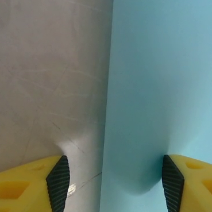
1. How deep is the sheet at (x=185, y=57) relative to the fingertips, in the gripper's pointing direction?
About 37 mm.
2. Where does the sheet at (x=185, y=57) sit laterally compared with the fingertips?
35 mm right.
